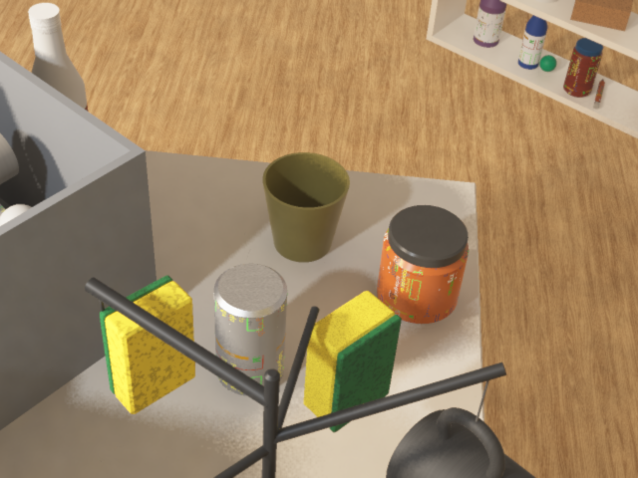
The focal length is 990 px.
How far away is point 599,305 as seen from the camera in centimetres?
199.0

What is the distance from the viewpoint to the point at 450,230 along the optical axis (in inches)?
38.88

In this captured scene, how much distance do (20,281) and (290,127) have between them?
1563 mm

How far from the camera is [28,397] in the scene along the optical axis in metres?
0.914

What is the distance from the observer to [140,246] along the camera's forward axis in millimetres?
926

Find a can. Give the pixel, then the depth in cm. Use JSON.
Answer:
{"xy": [250, 321], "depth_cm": 86.9}

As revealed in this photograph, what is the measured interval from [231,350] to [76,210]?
191mm

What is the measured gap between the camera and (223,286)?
885 mm

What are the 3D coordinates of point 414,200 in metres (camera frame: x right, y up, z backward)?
(0.112, 0.045, -1.164)

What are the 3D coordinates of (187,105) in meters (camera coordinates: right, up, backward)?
(-0.317, 0.324, -2.390)

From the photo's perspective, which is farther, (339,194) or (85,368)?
(339,194)

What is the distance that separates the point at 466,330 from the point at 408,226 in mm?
129

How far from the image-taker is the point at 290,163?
3.524 ft

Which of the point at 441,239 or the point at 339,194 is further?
the point at 339,194

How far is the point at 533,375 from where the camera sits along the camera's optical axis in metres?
1.852

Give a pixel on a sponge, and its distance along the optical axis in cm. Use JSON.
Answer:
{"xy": [144, 354], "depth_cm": 65.0}

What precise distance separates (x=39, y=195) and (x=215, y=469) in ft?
1.183

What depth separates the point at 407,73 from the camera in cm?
253.5

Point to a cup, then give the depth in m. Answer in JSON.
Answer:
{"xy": [307, 190], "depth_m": 1.099}
